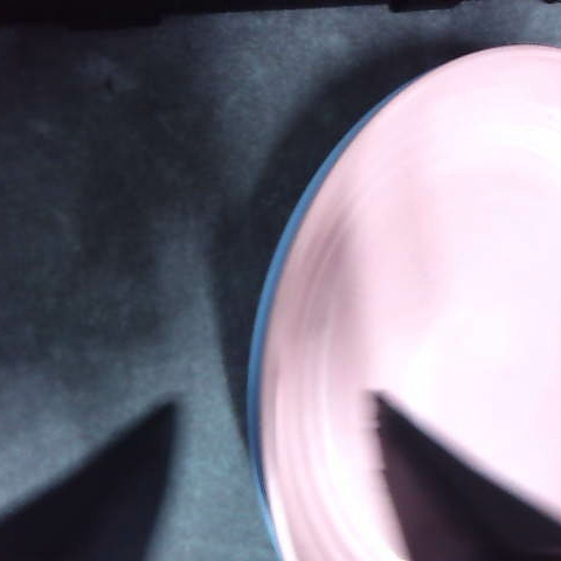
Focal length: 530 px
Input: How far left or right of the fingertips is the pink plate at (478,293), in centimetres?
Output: Should be 6.9 centimetres to the right.
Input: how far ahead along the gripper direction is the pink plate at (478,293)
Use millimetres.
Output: Around 67 millimetres to go.
